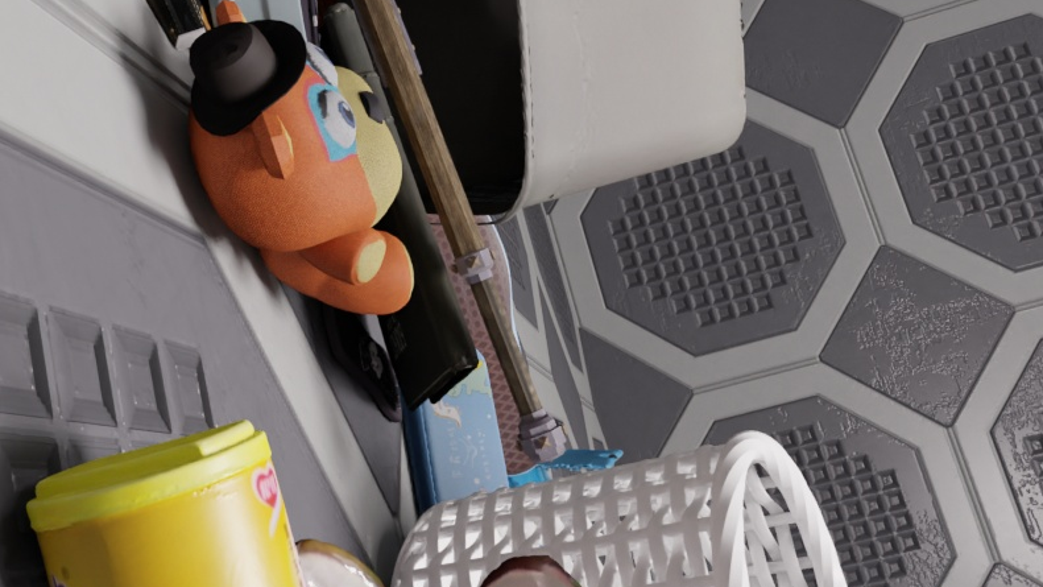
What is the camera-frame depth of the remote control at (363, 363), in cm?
72.5
